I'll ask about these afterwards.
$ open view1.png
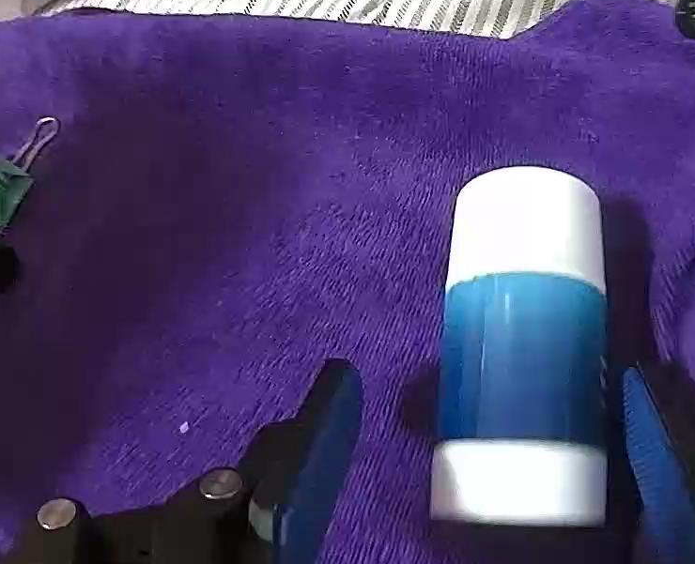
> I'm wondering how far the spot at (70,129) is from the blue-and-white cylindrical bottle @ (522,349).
20.6 cm
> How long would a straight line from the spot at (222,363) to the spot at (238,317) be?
1.4 cm
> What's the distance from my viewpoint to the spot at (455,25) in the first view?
20.2 cm
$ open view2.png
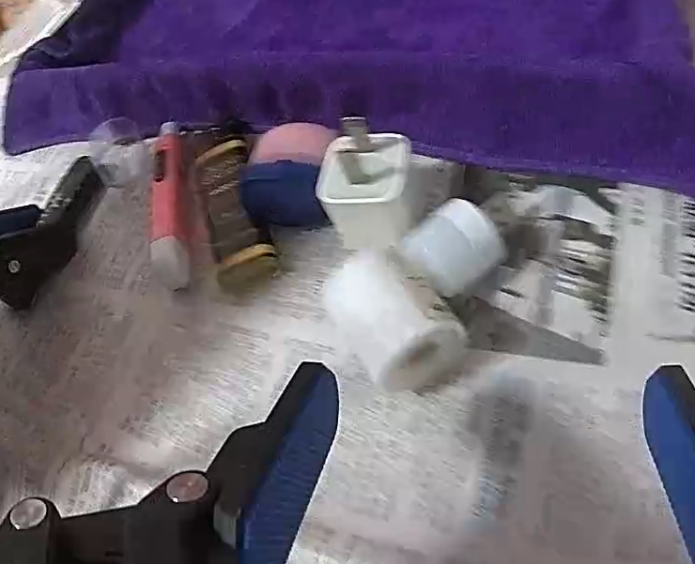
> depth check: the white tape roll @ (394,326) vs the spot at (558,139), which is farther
The spot at (558,139)
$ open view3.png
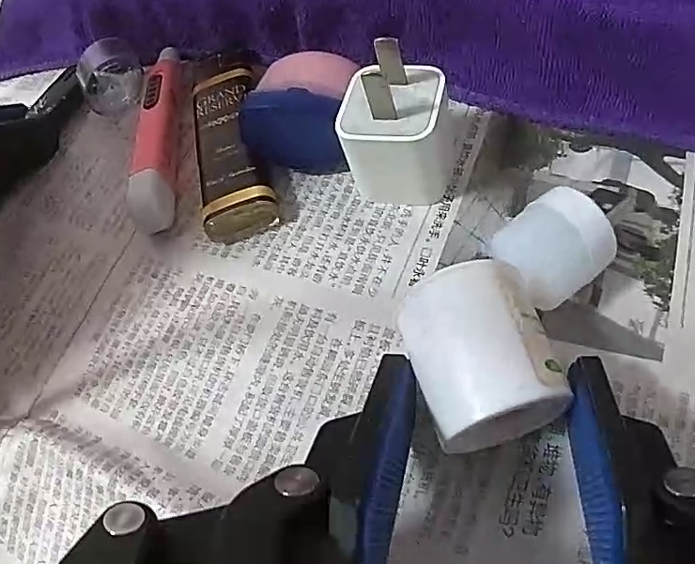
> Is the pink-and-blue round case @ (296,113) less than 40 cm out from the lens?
Yes
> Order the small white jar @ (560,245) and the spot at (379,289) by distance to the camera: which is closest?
The small white jar @ (560,245)
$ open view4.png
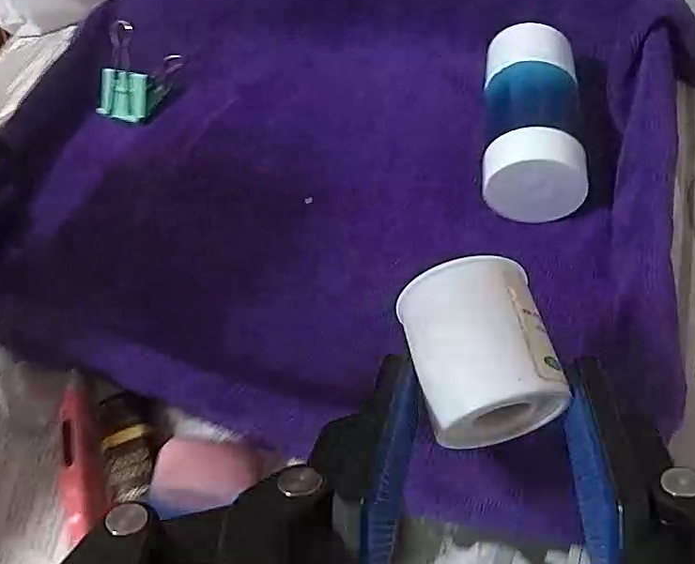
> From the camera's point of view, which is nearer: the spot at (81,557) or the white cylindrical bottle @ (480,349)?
The spot at (81,557)
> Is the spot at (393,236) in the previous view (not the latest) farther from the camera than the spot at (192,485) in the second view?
Yes
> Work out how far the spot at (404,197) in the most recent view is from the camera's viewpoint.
22.1 cm
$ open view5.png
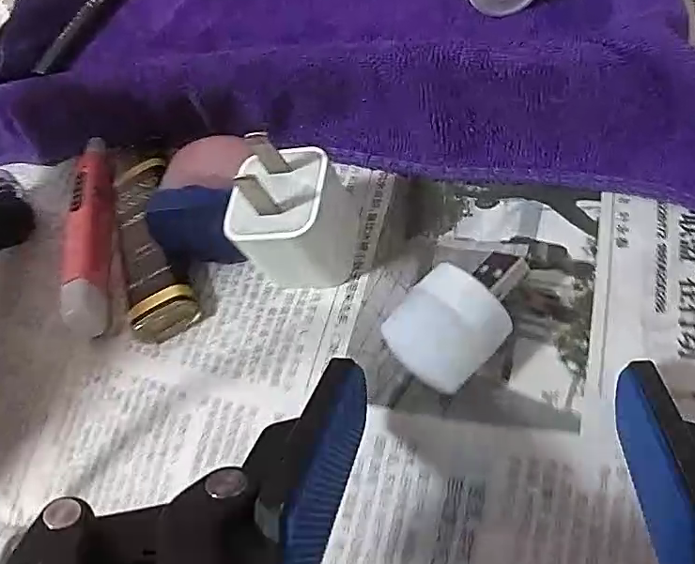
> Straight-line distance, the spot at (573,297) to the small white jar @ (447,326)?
3.7 cm
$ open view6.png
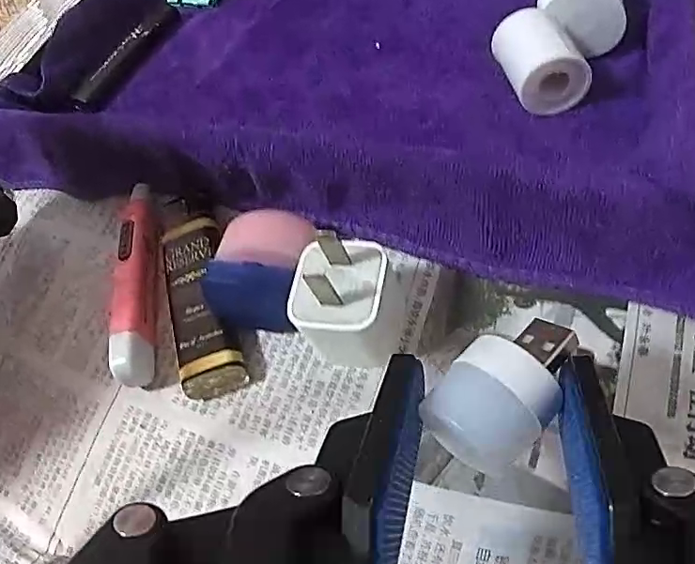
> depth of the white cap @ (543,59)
17.8 cm
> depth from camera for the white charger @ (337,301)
15.6 cm
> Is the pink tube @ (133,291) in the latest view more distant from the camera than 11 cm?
Yes
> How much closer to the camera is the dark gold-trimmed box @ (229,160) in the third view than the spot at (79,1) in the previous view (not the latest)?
13.1 cm
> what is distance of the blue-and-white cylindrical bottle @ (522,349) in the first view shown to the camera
10.7 cm
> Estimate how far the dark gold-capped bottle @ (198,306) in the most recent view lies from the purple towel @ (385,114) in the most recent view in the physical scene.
10.3 cm
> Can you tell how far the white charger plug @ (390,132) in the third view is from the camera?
13.9 cm
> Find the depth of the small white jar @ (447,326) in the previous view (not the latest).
12.1 cm
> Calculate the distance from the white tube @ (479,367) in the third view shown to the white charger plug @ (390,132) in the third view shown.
6.4 cm
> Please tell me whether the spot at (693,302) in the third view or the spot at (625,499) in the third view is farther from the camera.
The spot at (693,302) in the third view
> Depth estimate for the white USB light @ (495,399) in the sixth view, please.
10.9 cm
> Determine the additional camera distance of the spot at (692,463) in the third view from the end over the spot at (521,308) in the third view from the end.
3.1 cm
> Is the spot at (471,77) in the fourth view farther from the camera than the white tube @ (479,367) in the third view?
Yes
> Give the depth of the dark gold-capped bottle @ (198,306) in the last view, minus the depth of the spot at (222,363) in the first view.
3.1 cm
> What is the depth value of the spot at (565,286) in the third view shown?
12.0 cm
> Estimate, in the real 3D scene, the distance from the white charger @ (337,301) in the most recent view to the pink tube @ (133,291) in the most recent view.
8.5 cm
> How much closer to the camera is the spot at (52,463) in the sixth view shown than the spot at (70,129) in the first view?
3.6 cm
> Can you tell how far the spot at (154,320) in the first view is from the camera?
17.2 cm
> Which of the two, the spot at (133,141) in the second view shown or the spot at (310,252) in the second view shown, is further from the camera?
The spot at (133,141) in the second view shown
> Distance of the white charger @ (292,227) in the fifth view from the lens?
13.9 cm
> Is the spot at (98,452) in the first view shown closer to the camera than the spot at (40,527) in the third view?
No
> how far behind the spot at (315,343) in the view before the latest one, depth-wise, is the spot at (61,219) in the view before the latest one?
6.5 cm
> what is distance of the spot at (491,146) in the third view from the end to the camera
18.5 cm
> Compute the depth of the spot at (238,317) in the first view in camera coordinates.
16.5 cm
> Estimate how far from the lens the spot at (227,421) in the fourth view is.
16.8 cm
